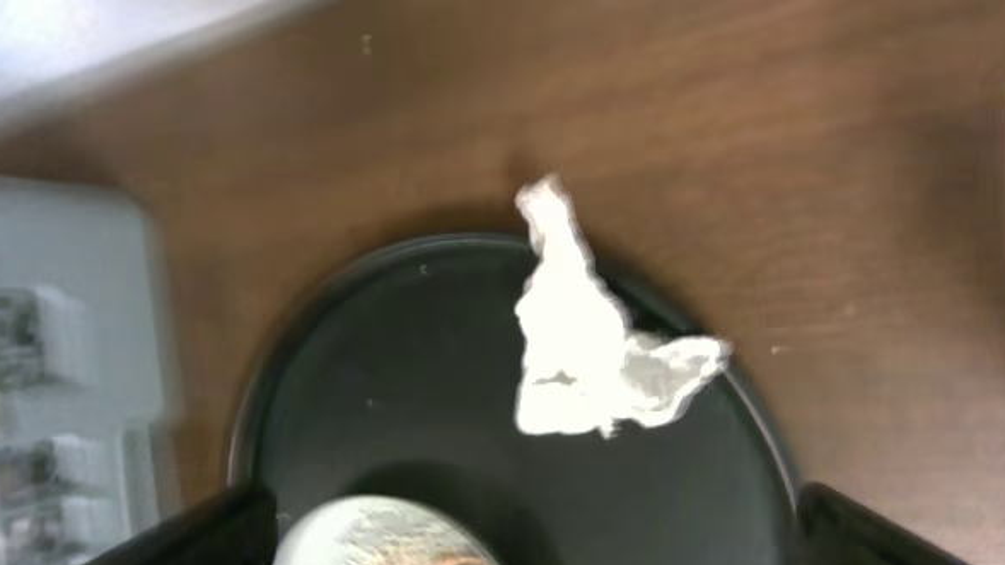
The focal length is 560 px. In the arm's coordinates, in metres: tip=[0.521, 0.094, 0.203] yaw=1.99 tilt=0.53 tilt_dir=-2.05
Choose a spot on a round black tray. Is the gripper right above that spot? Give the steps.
Round black tray: pixel (632, 523)
Where the gripper would land: (662, 370)
Offset right in the image ≈ -0.017 m
Offset up in the image ≈ -0.087 m
Image right, in the arm's axes = (cos(yaw), sin(yaw)) = (cos(1.99), sin(1.99)) = (-0.407, 0.913)
Image up, in the arm's axes = (-sin(yaw), cos(yaw)) = (-0.913, -0.407)
Move = offset right × image right + offset up × image up = -0.017 × (-0.407, 0.913) + (-0.087) × (-0.913, -0.407) = (0.086, 0.020) m
New position = tip + move = (0.521, 0.094) + (0.086, 0.020) = (0.607, 0.114) m
Distance to move = √(0.086² + 0.020²) = 0.088 m
Lined up (within 0.02 m)? 0.088 ≥ 0.02, so no
